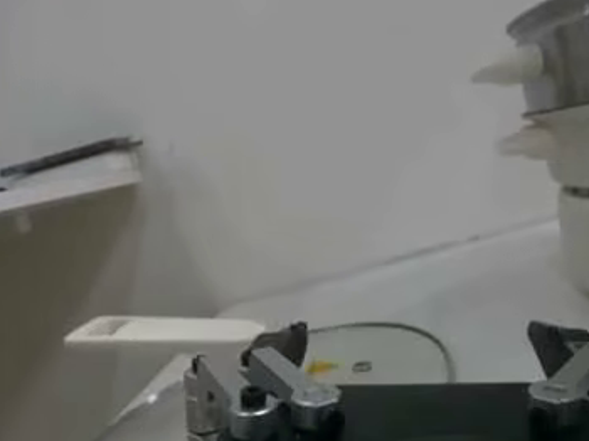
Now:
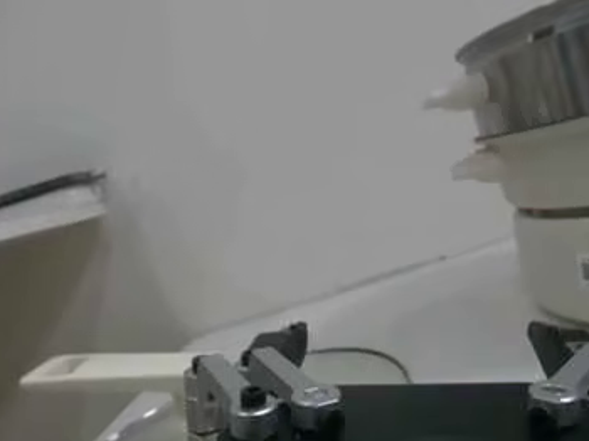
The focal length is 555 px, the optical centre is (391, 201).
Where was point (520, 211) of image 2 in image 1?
[566, 190]
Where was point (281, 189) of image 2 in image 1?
[316, 161]
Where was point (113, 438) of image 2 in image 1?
[151, 399]
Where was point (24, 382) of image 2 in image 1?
[68, 340]
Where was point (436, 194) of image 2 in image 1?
[472, 171]
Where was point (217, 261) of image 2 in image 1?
[250, 231]
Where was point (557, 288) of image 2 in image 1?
out of view
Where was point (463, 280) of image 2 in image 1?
[498, 259]
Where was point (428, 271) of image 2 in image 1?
[461, 249]
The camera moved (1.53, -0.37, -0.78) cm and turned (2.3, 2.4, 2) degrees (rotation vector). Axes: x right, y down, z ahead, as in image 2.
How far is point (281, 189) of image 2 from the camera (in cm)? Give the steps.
Match in image 1: (316, 161)
Lens distortion: small
With the camera's turn undone = (316, 161) rotated by (-2.3, -2.4, -2) degrees = (291, 186)
Parallax in x = 291 − 281 = 10 px
Pixels from centre = 291 − 391 = -100 px
Depth = (focal length × move right − pixels from centre × move ahead) ÷ parallax = (555 × 1.53 − (-100) × (-0.78)) ÷ 10 = (849.15 − 78) ÷ 10 = 771.15 ÷ 10 = 77.1 cm
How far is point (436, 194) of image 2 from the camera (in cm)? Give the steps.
Match in image 1: (472, 171)
Lens distortion: small
With the camera's turn undone = (472, 171) rotated by (-2.3, -2.4, -2) degrees = (448, 191)
Parallax in x = 448 − 436 = 12 px
Pixels from centre = 448 − 391 = 57 px
Depth = (focal length × move right − pixels from centre × move ahead) ÷ parallax = (555 × 1.53 − 57 × (-0.78)) ÷ 12 = (849.15 − (-44.46)) ÷ 12 = 893.61 ÷ 12 = 74.5 cm
